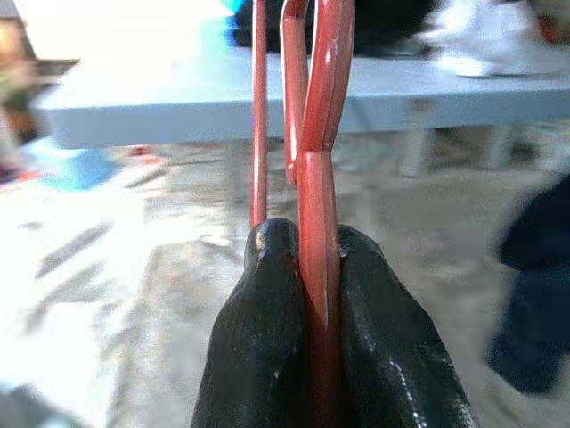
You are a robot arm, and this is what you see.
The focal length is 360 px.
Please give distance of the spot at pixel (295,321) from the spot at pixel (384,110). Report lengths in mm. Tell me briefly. 357 millimetres
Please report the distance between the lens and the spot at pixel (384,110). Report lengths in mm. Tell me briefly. Looks like 380 millimetres.
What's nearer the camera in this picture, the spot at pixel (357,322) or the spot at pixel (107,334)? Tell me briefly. The spot at pixel (357,322), I think.
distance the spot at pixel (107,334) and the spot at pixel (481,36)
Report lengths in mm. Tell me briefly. Around 1030 millimetres, point to point.
